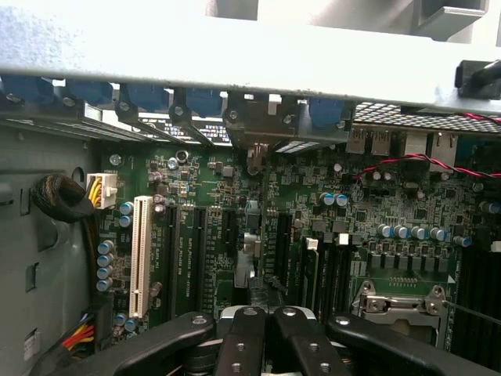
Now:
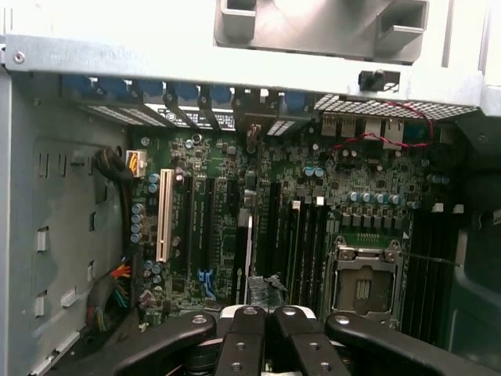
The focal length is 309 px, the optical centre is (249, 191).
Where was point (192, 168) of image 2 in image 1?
[176, 194]
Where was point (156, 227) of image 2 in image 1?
[130, 272]
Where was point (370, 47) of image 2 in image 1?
hidden
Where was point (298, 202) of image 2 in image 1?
[315, 241]
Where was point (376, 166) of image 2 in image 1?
[415, 192]
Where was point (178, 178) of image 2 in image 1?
[157, 208]
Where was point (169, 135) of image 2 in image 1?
[146, 152]
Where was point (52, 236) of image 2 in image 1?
out of view
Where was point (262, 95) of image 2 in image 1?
[272, 103]
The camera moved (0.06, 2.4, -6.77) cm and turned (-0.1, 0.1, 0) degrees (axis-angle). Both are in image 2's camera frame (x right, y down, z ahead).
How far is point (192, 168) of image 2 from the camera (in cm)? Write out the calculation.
In image 1: (176, 194)
Lens distortion: small
Corrected for the turn = (176, 194) rotated by (0.1, -0.1, 0) degrees = (175, 193)
Shift in y = 193 - 168 = 25 px
Pixels from centre = 193 - 191 = 2 px
Depth = (focal length * move down - pixels from centre * move ahead) / shift = (309 * 2.4 - 2 * (-6.77)) / 25 = (741.6 - (-13.54)) / 25 = 755.14 / 25 = 30.2 cm
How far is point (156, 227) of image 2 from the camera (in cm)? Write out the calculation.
In image 1: (130, 272)
Lens distortion: small
Corrected for the turn = (130, 272) rotated by (0.1, -0.1, 0) degrees = (129, 271)
Shift in y = 271 - 227 = 44 px
Pixels from centre = 271 - 191 = 80 px
Depth = (focal length * move down - pixels from centre * move ahead) / shift = (309 * 2.4 - 80 * (-6.77)) / 44 = (741.6 - (-541.6)) / 44 = 1283.2 / 44 = 29.2 cm
